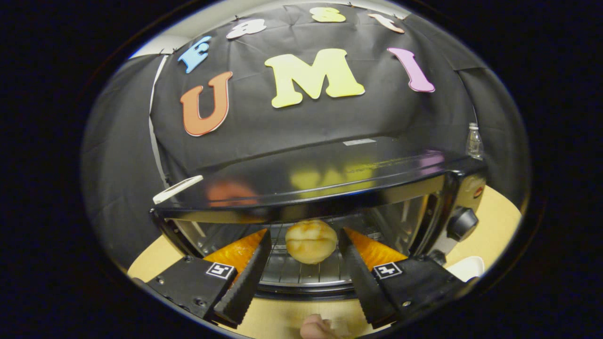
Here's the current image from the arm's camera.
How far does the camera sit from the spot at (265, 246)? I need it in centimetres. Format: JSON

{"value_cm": 11.9}

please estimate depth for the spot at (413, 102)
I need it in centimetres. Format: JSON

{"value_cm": 43.1}

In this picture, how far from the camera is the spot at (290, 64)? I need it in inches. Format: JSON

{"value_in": 18.2}

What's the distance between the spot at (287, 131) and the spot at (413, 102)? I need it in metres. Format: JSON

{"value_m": 0.551}

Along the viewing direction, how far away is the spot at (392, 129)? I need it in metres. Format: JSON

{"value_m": 0.476}

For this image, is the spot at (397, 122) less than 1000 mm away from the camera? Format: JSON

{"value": true}

